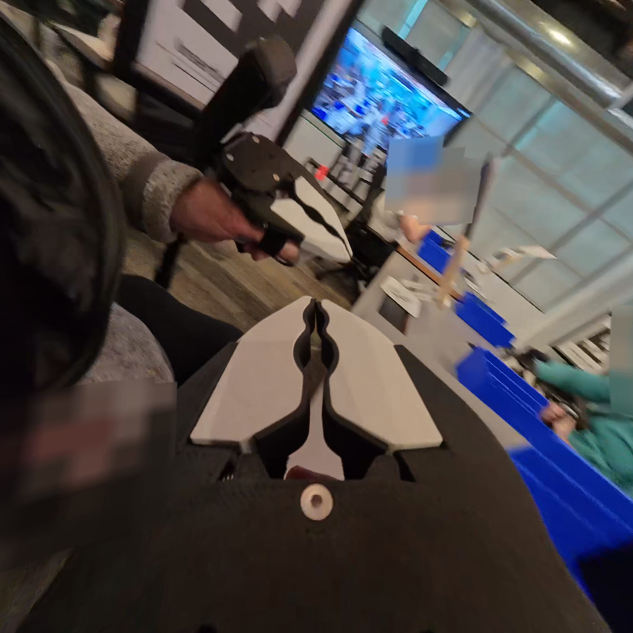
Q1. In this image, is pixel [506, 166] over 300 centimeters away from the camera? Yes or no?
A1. Yes.

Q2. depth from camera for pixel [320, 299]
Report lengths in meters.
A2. Maybe 2.114 meters.

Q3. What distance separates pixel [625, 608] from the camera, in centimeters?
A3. I'd say 25.7 centimeters.

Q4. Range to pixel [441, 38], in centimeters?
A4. Maybe 351.8 centimeters.

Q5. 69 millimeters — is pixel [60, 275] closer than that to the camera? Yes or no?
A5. No.

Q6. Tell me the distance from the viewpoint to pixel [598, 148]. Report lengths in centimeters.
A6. Roughly 353.1 centimeters.

